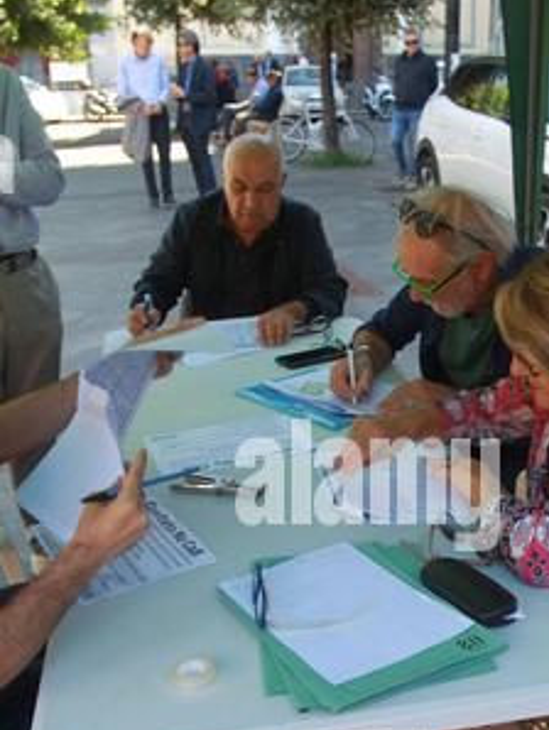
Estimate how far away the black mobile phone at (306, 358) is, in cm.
263.5
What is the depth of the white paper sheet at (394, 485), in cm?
174.6
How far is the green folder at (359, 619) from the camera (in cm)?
125.7
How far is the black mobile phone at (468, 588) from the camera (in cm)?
140.0
